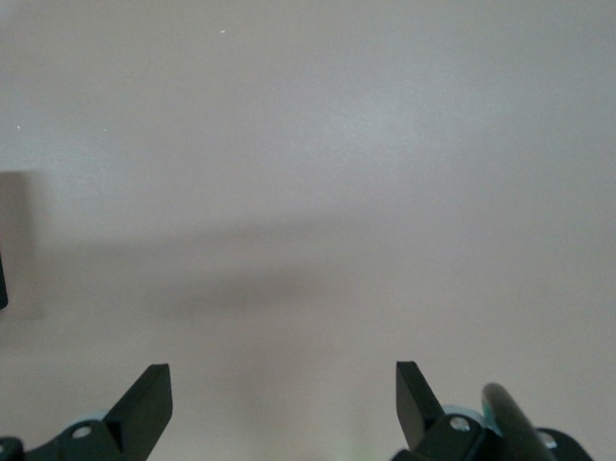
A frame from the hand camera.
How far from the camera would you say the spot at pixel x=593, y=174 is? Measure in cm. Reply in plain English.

Estimated at 58.0 centimetres.

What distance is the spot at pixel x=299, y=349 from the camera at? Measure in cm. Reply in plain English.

About 64.7 centimetres.

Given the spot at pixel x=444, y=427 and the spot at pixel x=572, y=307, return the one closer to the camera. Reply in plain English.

The spot at pixel x=444, y=427 is in front.

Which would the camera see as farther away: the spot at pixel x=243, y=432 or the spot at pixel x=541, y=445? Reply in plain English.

The farther one is the spot at pixel x=243, y=432.

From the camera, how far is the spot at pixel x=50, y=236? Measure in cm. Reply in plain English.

Roughly 63.6 centimetres.

